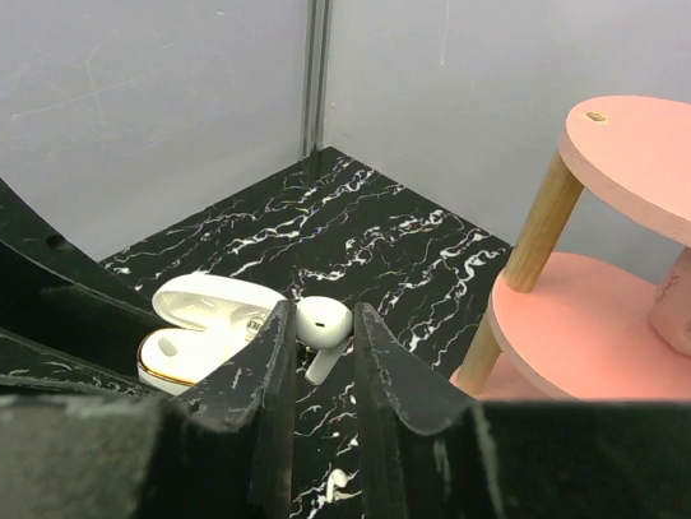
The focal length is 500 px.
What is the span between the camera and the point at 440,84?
75.5 cm

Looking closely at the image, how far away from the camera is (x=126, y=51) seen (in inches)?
24.11

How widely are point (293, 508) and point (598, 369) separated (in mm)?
306

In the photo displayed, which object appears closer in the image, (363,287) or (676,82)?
(676,82)

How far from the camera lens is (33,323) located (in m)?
0.197

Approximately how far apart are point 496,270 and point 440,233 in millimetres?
109

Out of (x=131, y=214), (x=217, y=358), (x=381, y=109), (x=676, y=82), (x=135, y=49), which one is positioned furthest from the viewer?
(x=381, y=109)

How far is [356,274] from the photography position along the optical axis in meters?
0.727

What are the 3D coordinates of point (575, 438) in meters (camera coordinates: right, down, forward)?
(0.015, 0.012, 0.033)

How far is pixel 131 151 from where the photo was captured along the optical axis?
0.694 m

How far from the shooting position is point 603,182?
0.298 m

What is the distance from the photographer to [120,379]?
0.165 metres

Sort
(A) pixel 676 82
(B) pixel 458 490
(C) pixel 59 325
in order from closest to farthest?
1. (B) pixel 458 490
2. (C) pixel 59 325
3. (A) pixel 676 82

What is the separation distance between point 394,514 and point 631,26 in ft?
2.159

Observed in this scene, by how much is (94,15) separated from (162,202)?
0.290m

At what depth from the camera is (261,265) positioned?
72.0 centimetres

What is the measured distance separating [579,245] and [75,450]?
79.5cm

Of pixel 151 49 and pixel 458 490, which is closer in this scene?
pixel 458 490

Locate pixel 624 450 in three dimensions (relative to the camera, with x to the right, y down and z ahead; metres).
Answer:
(0.018, 0.012, 0.033)

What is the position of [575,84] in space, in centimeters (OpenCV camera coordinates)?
(29.0, -22.0, 62.9)

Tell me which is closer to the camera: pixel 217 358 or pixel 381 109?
pixel 217 358

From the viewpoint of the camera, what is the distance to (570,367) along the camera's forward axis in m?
0.399

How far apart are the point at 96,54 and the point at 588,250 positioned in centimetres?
71.2
